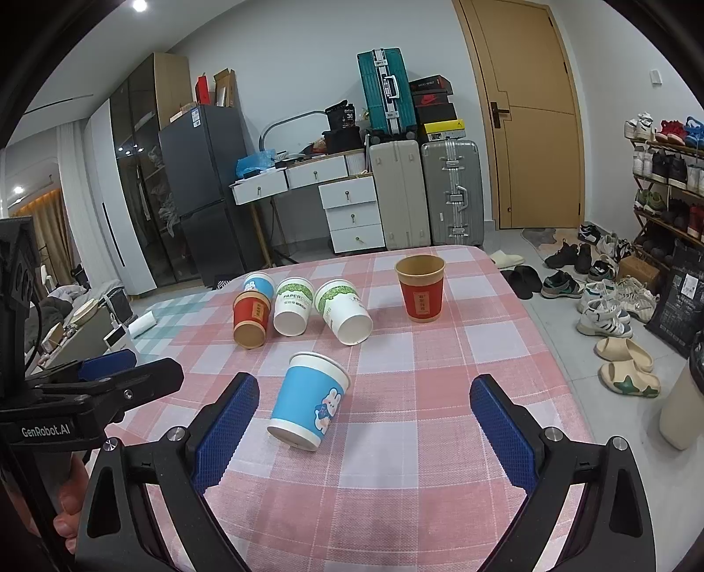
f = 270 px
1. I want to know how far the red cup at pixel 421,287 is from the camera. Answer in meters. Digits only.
0.36
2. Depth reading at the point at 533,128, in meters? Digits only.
1.73
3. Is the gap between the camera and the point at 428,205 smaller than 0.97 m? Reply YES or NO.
NO.
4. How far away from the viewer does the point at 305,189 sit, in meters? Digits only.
2.17
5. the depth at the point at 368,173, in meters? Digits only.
1.62
